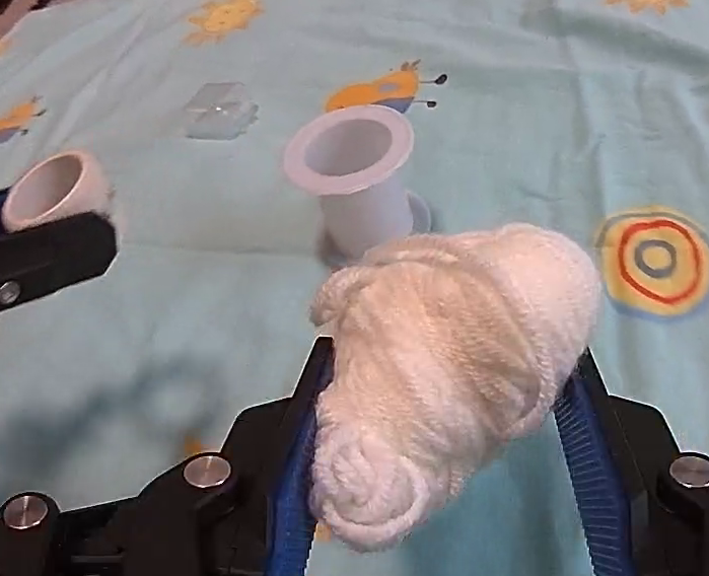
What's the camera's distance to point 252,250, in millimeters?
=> 259 millimeters.
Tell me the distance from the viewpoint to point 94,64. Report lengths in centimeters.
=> 41.8 centimeters.
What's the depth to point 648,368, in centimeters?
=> 17.9 centimeters.
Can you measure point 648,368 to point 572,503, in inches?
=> 2.0 inches.
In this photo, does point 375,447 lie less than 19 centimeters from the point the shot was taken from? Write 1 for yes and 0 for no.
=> 1
